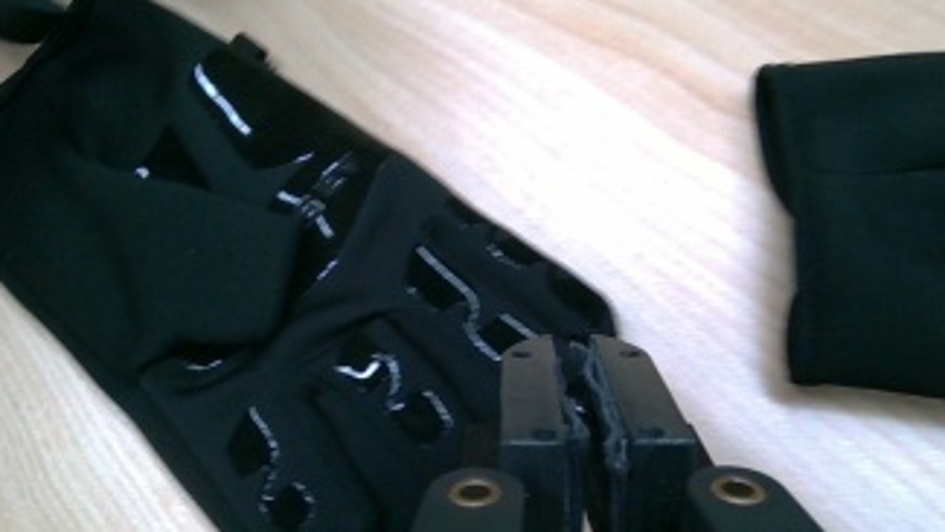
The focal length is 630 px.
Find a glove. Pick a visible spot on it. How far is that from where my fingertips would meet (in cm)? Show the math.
Where the fingertips would meet: pixel (566, 382), depth ≈ 11.2 cm
Glove: pixel (280, 295), depth ≈ 15.0 cm
Forward = object depth - fingertip depth = 15.0 - 11.2 = 3.8 cm
Right of the fingertips ≈ -6.5 cm
Down from the fingertips ≈ -1.9 cm
Total distance = √(forward² + right² + down²) = √(3.8² + (-6.5)² + (-1.9)²) = 7.8 cm
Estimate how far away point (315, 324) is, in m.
0.147
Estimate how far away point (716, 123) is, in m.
0.176
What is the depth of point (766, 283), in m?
0.157
